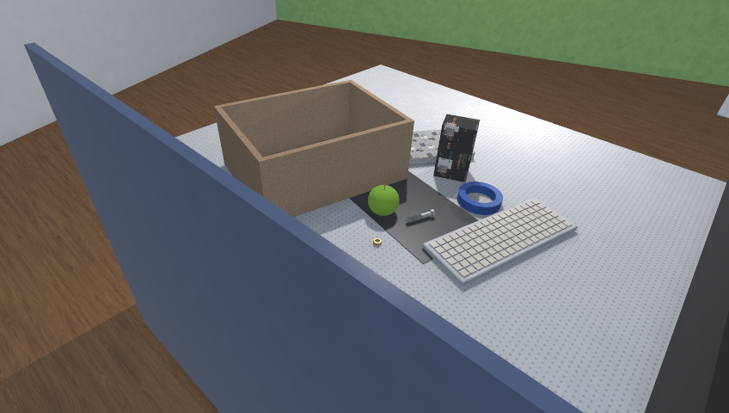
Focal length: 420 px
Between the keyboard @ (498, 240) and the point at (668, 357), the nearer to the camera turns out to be the point at (668, 357).
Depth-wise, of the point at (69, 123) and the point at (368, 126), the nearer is the point at (69, 123).
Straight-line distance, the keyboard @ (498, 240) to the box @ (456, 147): 28.4 cm.
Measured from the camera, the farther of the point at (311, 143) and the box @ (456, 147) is the point at (311, 143).
